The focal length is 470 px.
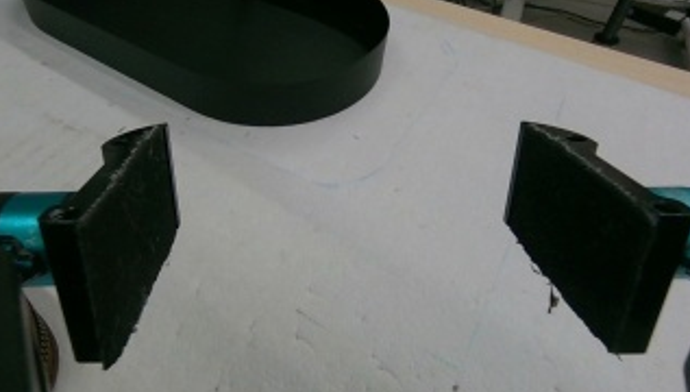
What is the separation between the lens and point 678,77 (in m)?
0.350

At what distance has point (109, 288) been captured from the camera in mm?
76

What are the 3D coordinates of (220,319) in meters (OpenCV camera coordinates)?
(-0.050, 0.049, 0.187)

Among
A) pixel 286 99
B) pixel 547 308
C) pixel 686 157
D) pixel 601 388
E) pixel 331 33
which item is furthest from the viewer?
pixel 331 33

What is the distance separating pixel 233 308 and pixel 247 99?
0.384 ft

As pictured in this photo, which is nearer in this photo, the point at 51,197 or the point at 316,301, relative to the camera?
the point at 51,197

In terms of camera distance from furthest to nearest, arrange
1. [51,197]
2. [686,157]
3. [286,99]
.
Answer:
[686,157], [286,99], [51,197]

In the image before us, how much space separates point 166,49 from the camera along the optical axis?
0.313m

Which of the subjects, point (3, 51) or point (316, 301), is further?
point (3, 51)

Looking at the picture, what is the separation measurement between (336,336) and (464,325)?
0.052 m

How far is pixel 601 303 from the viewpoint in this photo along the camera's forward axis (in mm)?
88

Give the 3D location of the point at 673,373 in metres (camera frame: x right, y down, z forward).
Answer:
(0.123, 0.067, 0.191)

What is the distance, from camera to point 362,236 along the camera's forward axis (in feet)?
0.726

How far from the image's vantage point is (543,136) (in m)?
0.103

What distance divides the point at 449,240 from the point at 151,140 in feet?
0.526

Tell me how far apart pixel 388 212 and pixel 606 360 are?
10.4cm

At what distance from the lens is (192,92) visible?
261 millimetres

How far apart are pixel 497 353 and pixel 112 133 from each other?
0.220 meters

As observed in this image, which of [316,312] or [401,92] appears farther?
[401,92]

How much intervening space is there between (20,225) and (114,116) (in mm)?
210

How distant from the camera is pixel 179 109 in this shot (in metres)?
0.272

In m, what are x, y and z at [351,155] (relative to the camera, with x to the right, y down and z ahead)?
(0.003, -0.022, 0.258)

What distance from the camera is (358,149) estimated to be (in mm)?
262
